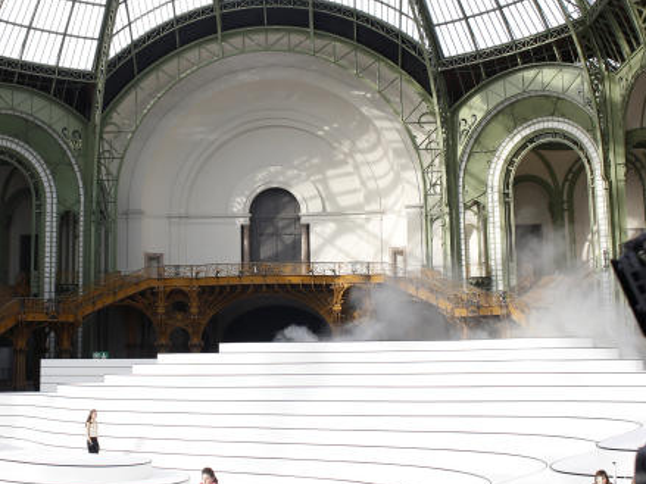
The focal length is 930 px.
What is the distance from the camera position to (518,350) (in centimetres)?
2397

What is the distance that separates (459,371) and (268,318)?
81.9 ft

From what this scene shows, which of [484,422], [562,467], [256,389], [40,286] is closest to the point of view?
[562,467]

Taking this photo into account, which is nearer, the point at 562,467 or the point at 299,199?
the point at 562,467

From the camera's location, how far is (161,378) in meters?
24.9

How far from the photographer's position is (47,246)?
133 ft

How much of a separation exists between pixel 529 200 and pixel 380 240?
777 centimetres

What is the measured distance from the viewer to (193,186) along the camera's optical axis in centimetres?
4576

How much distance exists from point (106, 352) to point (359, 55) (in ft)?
59.9

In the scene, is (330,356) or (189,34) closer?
(330,356)

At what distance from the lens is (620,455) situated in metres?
14.7

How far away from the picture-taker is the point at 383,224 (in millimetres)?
44907

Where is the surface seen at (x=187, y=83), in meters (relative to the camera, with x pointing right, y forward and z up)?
(-6.64, 45.03, 7.79)

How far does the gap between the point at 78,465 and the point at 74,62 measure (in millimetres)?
29443

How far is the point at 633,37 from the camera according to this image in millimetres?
35519

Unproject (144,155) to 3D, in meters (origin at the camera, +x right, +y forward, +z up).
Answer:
(-8.68, 44.70, 4.23)

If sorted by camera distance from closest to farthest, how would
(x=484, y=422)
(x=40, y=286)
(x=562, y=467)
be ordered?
(x=562, y=467) < (x=484, y=422) < (x=40, y=286)

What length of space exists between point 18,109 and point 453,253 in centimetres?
2046

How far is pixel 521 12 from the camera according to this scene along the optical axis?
39789 millimetres

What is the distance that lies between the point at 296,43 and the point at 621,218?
17.7 meters

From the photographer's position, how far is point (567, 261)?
44.9 meters

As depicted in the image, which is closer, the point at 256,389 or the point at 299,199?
the point at 256,389

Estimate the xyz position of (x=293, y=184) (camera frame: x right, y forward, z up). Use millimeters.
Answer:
(-1488, 45948, 2844)
